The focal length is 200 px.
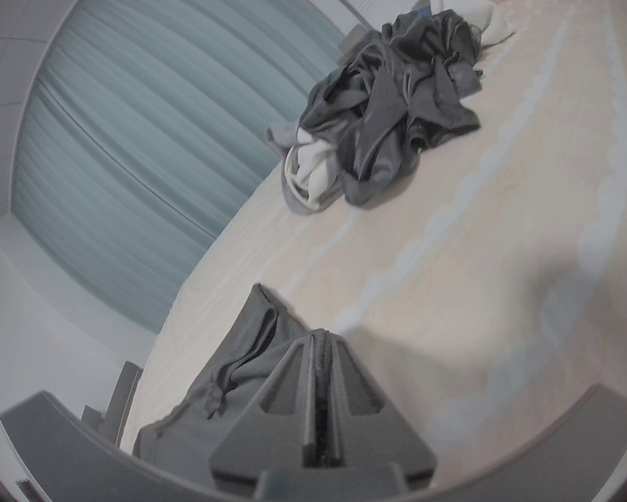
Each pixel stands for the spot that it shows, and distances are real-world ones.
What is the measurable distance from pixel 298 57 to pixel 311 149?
54.40 inches

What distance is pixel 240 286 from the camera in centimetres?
30.4

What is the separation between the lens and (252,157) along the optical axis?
1.24m

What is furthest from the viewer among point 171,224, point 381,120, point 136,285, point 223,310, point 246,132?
point 136,285

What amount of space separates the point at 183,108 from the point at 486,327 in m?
1.60

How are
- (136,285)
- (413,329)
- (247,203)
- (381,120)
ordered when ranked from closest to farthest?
(413,329), (381,120), (247,203), (136,285)

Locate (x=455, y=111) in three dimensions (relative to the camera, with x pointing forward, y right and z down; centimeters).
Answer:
(12.3, 12.1, -11.5)

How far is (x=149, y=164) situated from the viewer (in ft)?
3.58

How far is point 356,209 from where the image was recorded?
183 millimetres

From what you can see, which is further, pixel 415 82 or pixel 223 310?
pixel 223 310

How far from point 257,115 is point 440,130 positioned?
132.8 cm

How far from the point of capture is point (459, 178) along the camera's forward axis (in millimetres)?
109

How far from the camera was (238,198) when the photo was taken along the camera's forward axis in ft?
4.49

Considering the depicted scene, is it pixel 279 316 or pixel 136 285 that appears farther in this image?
pixel 136 285

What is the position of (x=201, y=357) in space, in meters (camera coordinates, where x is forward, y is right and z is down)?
(0.263, -0.171, 0.164)

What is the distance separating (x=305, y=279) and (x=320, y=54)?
1557mm

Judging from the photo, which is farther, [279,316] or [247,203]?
[247,203]

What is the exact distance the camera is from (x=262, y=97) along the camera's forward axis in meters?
1.05

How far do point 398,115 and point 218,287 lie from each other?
435 mm

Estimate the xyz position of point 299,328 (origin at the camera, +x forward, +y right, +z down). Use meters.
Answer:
(0.143, -0.010, 0.057)

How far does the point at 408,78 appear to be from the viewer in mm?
152

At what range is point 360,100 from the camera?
6.14 inches

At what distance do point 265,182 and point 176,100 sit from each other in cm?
92.4
